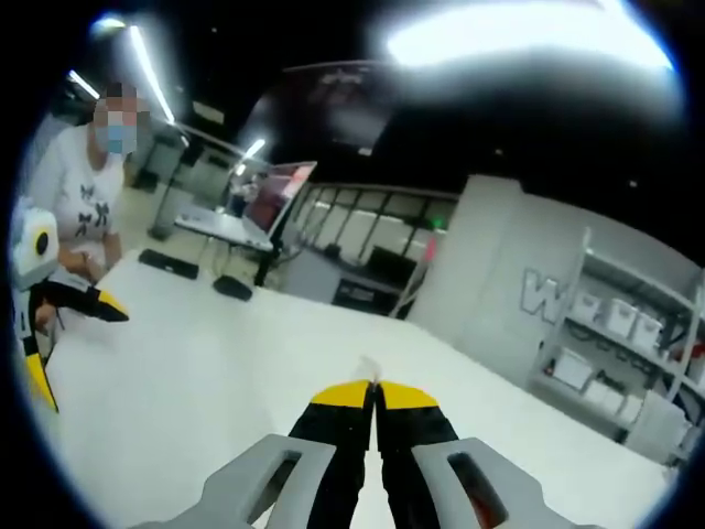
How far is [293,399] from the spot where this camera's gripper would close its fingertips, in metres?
0.213

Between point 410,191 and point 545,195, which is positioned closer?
point 545,195

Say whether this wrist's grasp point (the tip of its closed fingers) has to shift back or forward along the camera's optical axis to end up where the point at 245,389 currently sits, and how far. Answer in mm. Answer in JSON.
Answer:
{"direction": "forward", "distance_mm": 113}

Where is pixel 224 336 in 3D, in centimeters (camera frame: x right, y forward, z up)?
(-23.3, 31.9, -10.1)

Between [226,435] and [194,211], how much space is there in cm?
60.8

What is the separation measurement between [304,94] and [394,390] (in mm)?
812

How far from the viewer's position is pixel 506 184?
2450mm

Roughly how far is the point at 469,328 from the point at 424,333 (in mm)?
1750

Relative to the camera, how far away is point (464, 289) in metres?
2.531

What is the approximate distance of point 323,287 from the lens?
2.289 metres

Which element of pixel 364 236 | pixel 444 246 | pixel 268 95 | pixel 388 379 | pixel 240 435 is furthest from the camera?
pixel 364 236

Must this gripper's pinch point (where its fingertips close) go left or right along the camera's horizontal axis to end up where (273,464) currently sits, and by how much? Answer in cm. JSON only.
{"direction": "left", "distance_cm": 3.6}

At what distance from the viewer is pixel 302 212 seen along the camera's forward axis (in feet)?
18.730

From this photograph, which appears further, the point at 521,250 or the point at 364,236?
the point at 364,236

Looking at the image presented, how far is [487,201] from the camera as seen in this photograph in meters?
2.565

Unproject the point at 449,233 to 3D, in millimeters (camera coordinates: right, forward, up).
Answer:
(1043, 2798, 525)

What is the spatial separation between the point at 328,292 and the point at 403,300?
102.9 cm

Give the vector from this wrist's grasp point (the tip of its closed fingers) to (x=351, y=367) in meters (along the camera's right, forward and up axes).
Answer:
(-0.042, 0.314, -0.130)

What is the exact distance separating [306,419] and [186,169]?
4.587 metres

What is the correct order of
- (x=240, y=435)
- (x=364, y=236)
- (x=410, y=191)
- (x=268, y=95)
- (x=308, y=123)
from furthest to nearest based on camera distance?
(x=364, y=236) → (x=410, y=191) → (x=268, y=95) → (x=308, y=123) → (x=240, y=435)

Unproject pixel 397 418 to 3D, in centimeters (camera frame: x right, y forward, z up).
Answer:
(1.1, 7.2, -5.1)

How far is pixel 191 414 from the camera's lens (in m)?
0.153

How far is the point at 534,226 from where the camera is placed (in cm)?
226.3

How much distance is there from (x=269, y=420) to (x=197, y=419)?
86mm

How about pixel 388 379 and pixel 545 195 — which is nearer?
pixel 388 379

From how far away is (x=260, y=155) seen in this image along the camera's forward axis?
4071 mm

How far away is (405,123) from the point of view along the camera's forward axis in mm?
2693
